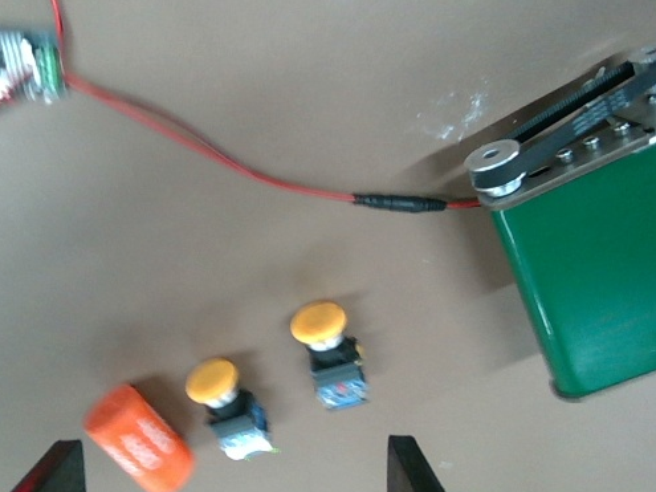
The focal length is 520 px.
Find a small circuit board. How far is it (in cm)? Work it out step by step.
Location: (12, 62)
Opposite edges: (11, 97), (14, 29)
Size in pixels = √((14 − 11)² + (97 − 29)²) = 68 px
Physical size ≈ 3.7 cm
Depth = focal length × physical size / size in pixels = 520 × 3.7 / 68 = 28.3 cm
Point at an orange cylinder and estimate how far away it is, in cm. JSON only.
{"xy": [122, 422], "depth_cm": 37.4}
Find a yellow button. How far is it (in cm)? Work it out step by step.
Location: (322, 321)
Opposite edges: (290, 331), (345, 313)
Size in pixels = √((345 − 290)² + (331 − 313)²) = 58 px
Physical size ≈ 3.9 cm
Depth = focal length × physical size / size in pixels = 520 × 3.9 / 58 = 35.0 cm
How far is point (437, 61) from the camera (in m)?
0.298
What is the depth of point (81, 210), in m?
0.338
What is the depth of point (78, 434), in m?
0.430
